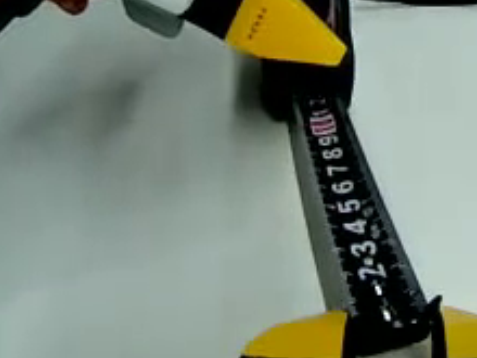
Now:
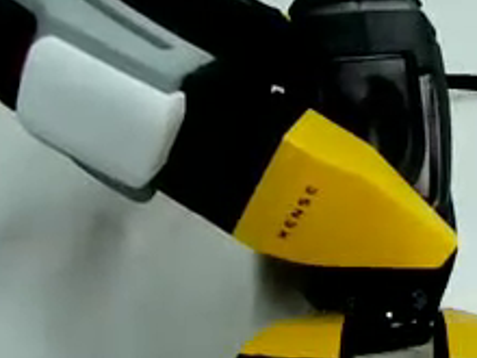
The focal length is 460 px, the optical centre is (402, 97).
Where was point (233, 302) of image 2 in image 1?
[216, 122]
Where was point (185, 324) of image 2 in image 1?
[184, 137]
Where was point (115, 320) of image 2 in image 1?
[135, 142]
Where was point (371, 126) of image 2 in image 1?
out of view
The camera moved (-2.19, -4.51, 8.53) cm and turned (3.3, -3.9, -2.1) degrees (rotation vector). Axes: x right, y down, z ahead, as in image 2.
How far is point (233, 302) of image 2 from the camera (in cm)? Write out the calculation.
Match in image 1: (216, 122)
Lens distortion: too large to triangulate
Estimated depth ≈ 13.2 cm
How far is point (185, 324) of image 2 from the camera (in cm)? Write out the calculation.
Match in image 1: (184, 137)
Lens distortion: too large to triangulate
Estimated depth ≈ 12.2 cm
